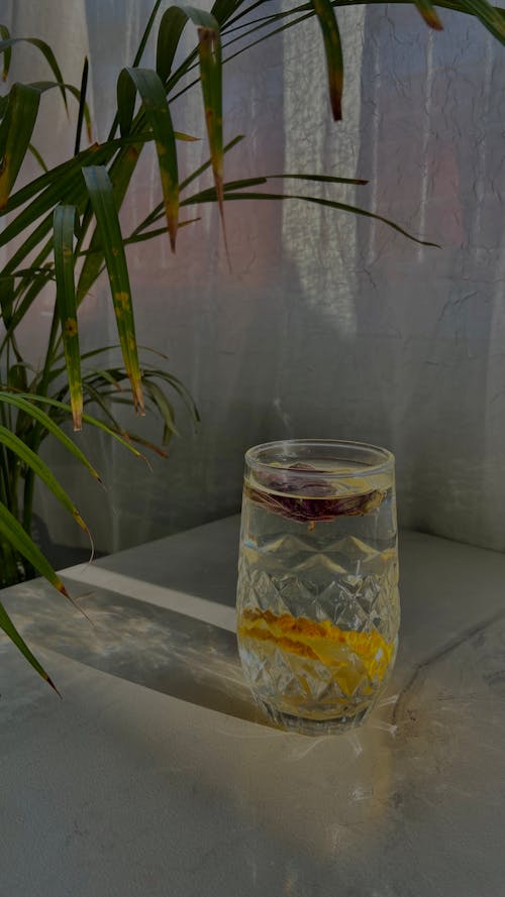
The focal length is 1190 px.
- Figure out the length of the dried flower in water. Use a full sentence.
- Along its longest axis, the dried flower in water measures 2.3 in.
- In person, which is bigger, the faceted glass tumbler or the glass base? Use a full sentence.
- By real-world size, the winner out of the faceted glass tumbler and the glass base is the faceted glass tumbler.
- How far does the glass rim extend at its longest? Use a full sentence.
- End to end, the glass rim spans about 2.7 in.
- Please work out how wide the faceted glass tumbler is. Use a full sentence.
- The real width of the faceted glass tumbler is roughly 2.7 in.
- Measure how far the glass rim seen at (x=329, y=444) and the glass base seen at (x=313, y=723) are from each other. Use a full sentence.
- As the crow flies, the glass rim seen at (x=329, y=444) to the glass base seen at (x=313, y=723) is 5.1 in.
